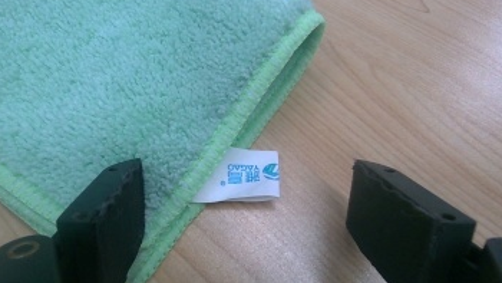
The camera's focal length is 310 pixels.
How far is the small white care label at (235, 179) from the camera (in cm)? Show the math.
Physical span ≈ 1.8 cm
Endpoints: (235, 148), (235, 200)
Apparent span = 200 - 148 = 52 px
Distance from the camera = focal length * physical span / apparent span = 310 * 1.8 / 52 = 10.7 cm
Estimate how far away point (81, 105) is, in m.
0.10
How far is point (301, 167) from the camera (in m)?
0.12
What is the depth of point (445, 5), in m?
0.15
